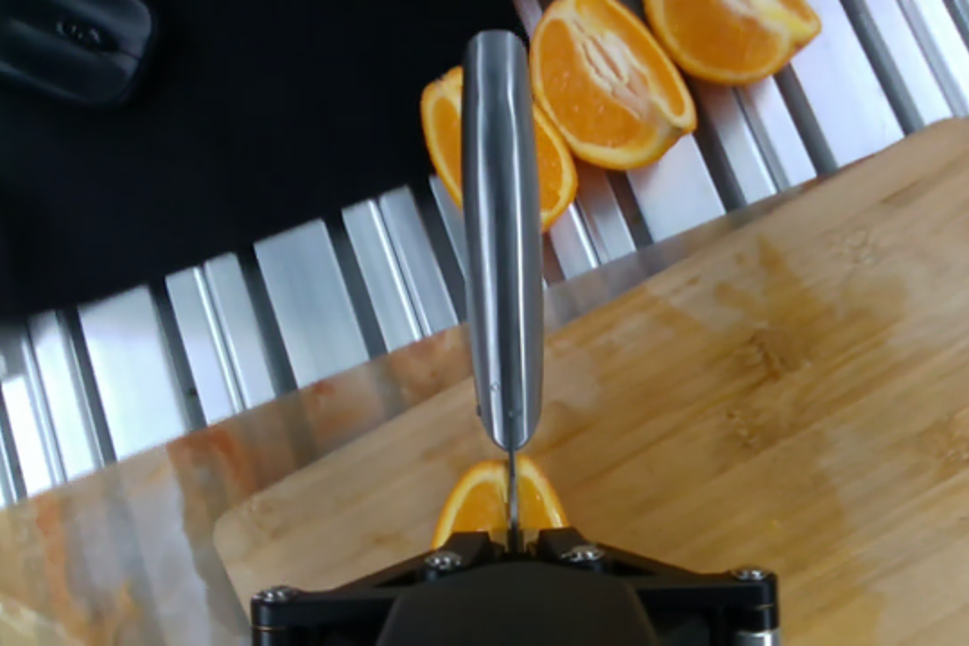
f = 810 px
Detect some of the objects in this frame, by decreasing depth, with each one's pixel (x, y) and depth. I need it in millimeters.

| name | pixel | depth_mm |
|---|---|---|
| orange slice | [614, 96] | 317 |
| orange slice | [442, 101] | 316 |

